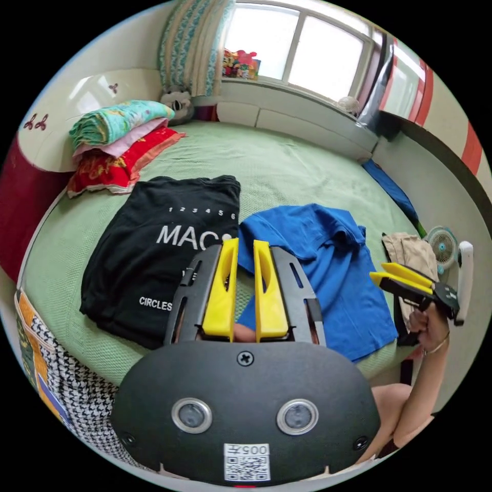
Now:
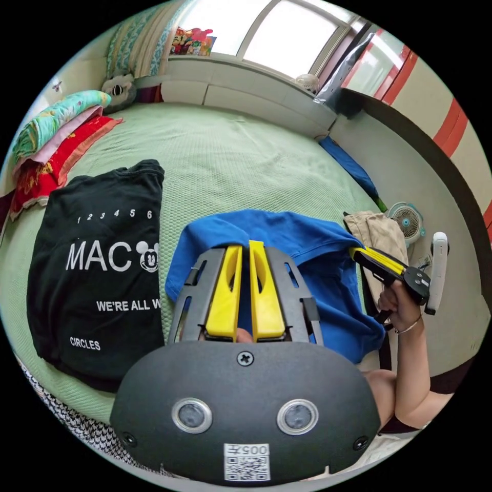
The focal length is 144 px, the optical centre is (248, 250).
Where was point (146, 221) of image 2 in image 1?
[230, 220]
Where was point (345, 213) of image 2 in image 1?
[383, 234]
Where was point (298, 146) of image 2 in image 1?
[343, 170]
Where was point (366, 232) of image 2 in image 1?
[400, 251]
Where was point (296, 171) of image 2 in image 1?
[342, 194]
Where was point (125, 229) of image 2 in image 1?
[214, 223]
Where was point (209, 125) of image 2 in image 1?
[265, 148]
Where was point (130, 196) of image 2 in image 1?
[217, 200]
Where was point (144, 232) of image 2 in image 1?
[228, 228]
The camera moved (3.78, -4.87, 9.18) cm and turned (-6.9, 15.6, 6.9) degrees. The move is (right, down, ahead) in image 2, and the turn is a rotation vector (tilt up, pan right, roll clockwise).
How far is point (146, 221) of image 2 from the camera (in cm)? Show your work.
Same point in image 1: (230, 220)
Lens distortion: too large to triangulate
Estimated depth ≈ 21.6 cm
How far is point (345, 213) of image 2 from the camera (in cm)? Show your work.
Same point in image 1: (383, 234)
Lens distortion: too large to triangulate
Estimated depth ≈ 54.5 cm
